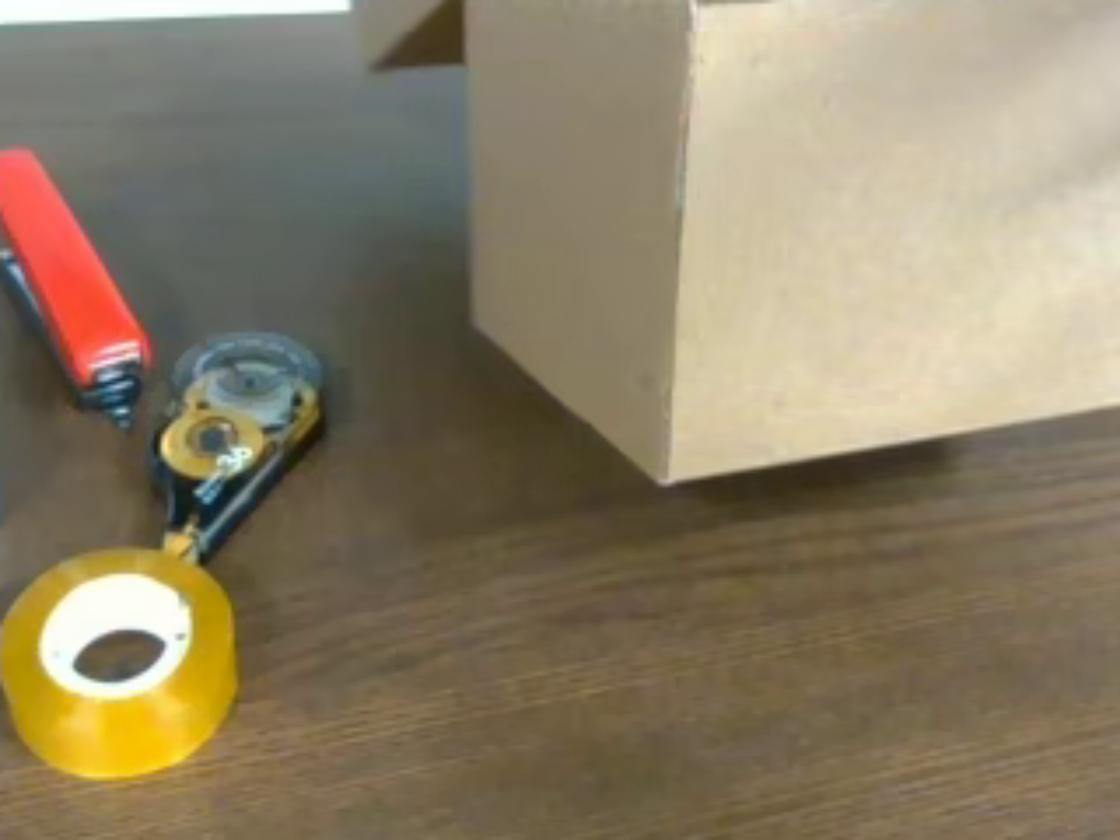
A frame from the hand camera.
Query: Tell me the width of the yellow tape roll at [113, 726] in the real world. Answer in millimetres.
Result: 51
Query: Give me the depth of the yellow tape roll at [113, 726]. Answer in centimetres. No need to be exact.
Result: 25
